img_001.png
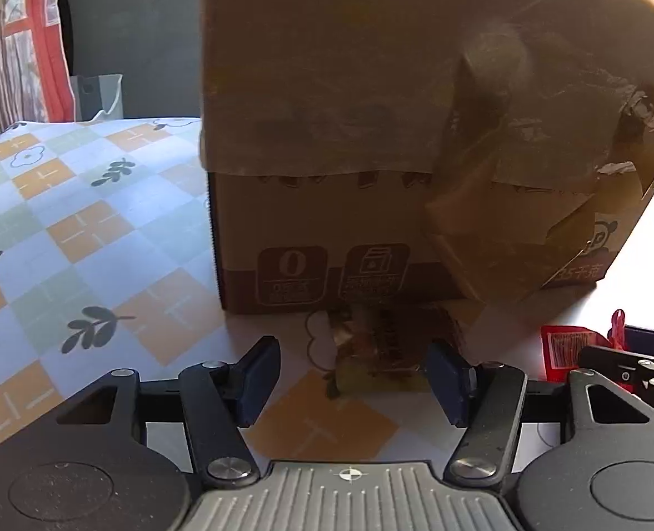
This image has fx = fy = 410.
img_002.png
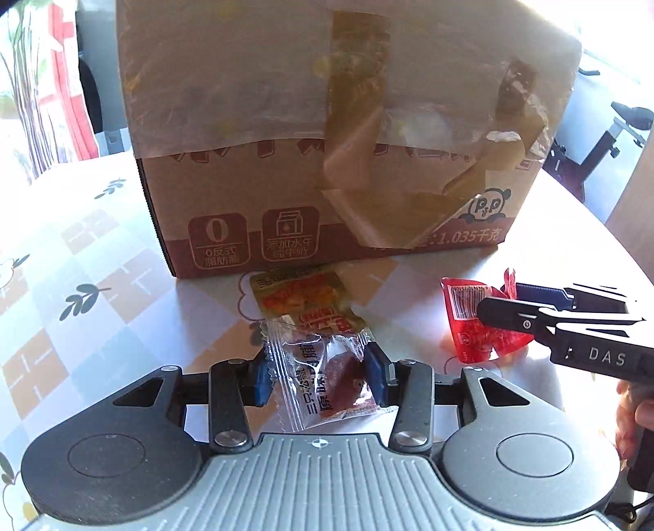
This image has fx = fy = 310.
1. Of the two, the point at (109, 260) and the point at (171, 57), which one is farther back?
the point at (109, 260)
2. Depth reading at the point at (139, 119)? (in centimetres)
11.2 cm
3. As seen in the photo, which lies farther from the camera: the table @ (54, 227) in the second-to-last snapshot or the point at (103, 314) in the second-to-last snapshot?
the table @ (54, 227) in the second-to-last snapshot
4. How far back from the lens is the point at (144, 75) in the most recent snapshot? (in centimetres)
9.7 cm
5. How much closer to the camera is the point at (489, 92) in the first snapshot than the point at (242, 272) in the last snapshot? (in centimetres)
4.9 cm
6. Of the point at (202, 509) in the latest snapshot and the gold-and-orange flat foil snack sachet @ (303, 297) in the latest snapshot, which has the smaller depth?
the point at (202, 509) in the latest snapshot
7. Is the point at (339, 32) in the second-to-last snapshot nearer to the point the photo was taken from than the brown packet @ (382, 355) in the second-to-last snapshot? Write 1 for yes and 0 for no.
1
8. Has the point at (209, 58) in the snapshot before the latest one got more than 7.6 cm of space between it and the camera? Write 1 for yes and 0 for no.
1
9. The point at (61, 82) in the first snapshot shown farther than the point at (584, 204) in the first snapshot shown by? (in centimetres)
36.6 cm
